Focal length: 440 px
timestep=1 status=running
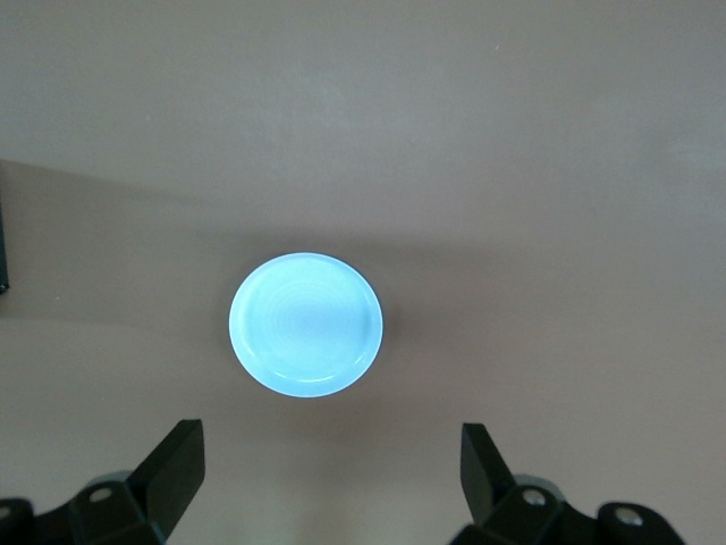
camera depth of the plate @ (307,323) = 21.6 inches
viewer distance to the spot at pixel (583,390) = 23.1 inches
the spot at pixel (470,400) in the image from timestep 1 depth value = 22.9 inches
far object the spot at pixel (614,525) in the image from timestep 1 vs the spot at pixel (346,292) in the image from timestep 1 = the spot at pixel (346,292) in the image from timestep 1
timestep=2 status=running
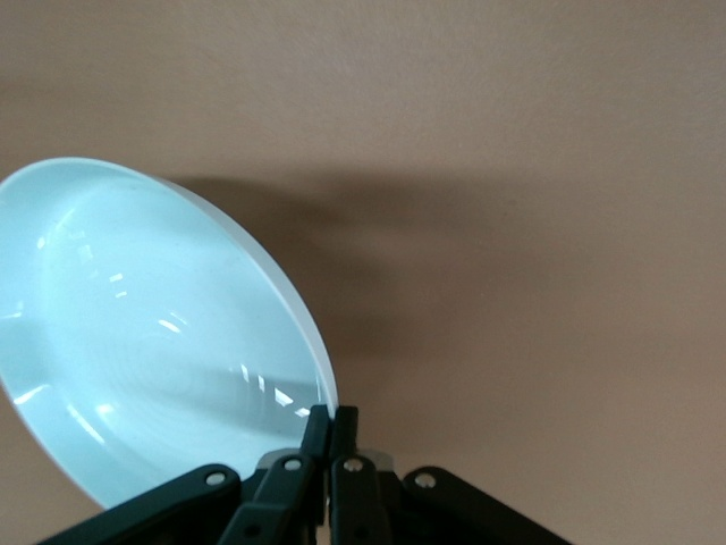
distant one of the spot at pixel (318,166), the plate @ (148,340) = the spot at pixel (318,166)
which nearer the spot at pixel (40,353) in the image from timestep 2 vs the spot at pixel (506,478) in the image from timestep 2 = the spot at pixel (40,353) in the image from timestep 2
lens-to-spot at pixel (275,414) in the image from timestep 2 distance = 7.7 inches
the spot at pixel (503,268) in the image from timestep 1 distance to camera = 21.4 inches
